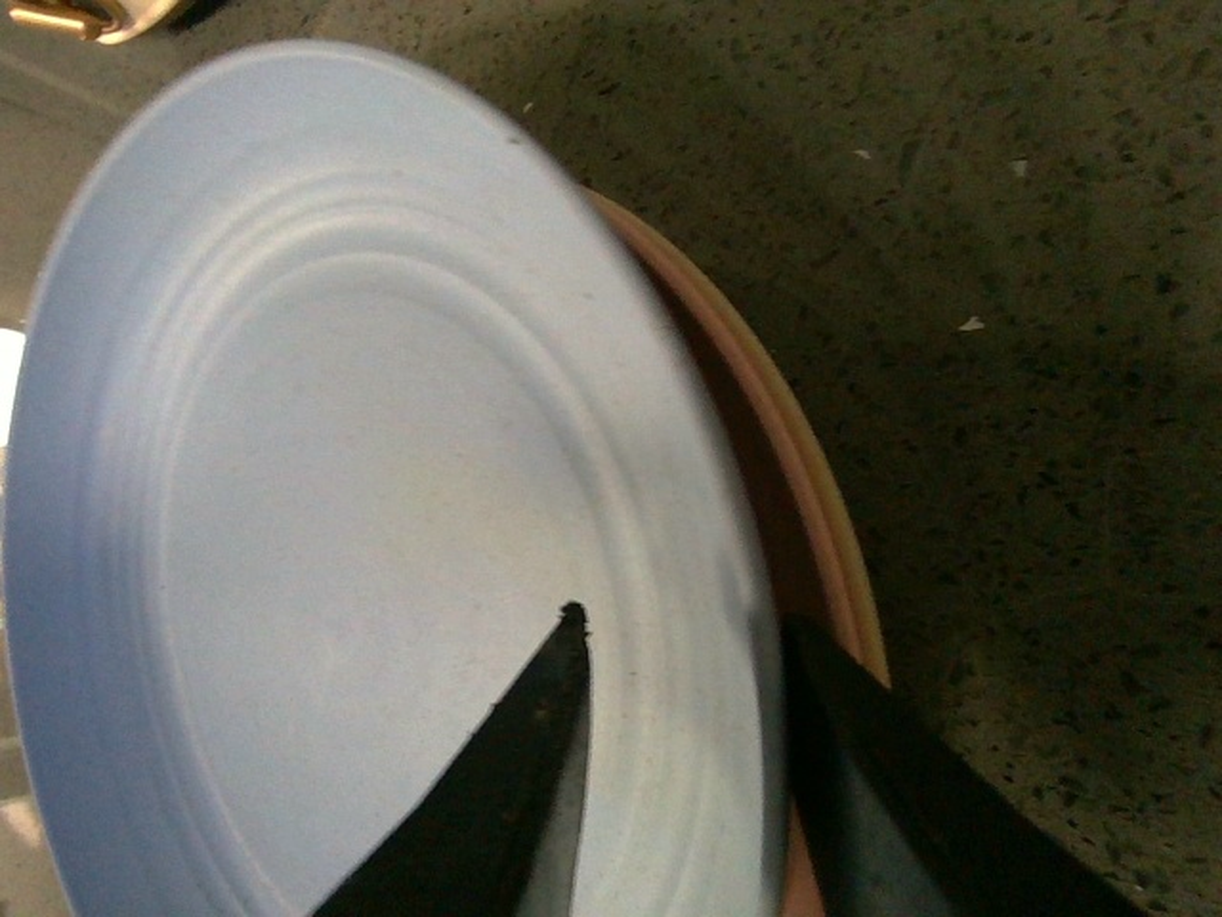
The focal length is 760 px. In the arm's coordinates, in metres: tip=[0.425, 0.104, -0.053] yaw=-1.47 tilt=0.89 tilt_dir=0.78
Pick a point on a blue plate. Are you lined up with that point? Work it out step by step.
Blue plate: pixel (344, 495)
Where the gripper would land, going straight down: (671, 638)
Gap right in the picture ≈ -0.094 m
Gap up in the picture ≈ 0.024 m
Picture right, in the arm's axes = (cos(yaw), sin(yaw)) = (cos(-1.47), sin(-1.47)) = (0.101, -0.995)
Picture up, in the arm's axes = (-sin(yaw), cos(yaw)) = (0.995, 0.101)
Move = gap right × picture right + gap up × picture up = -0.094 × (0.101, -0.995) + 0.024 × (0.995, 0.101) = (0.014, 0.096) m
Target = tip + move = (0.425, 0.104) + (0.014, 0.096) = (0.439, 0.200) m
Distance to move = √(0.014² + 0.096²) = 0.097 m
Lined up (within 0.02 m)? 0.097 ≥ 0.02, so no
